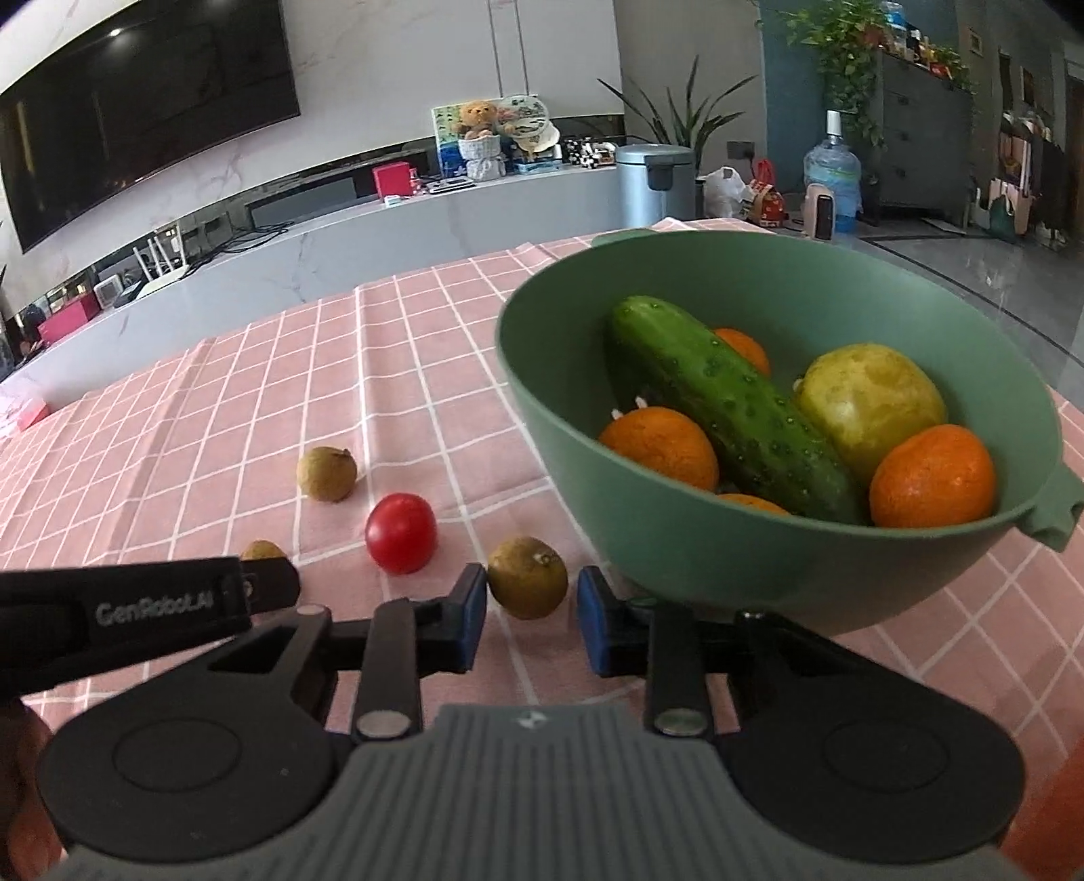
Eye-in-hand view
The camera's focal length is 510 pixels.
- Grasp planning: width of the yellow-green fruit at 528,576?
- 25mm.
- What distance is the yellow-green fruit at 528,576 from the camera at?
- 134mm.
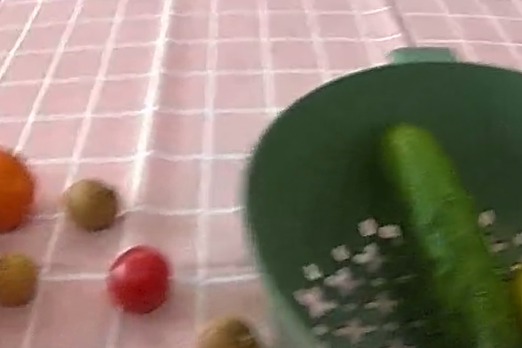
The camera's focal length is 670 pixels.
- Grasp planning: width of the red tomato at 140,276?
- 27mm.
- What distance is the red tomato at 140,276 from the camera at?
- 278mm.
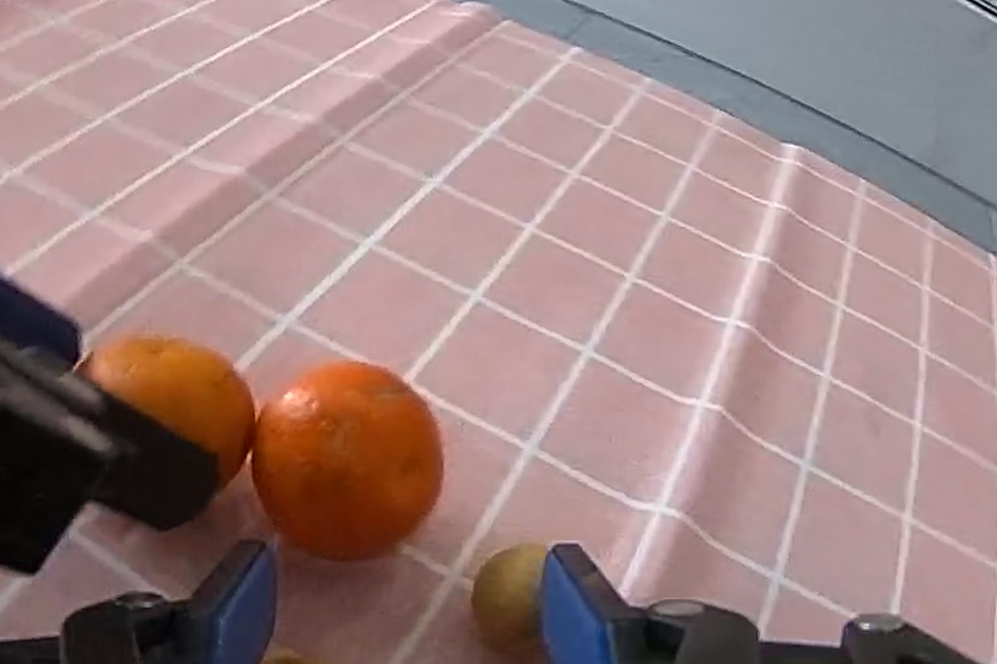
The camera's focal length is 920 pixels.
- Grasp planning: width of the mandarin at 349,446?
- 41mm.
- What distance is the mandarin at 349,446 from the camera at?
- 185mm.
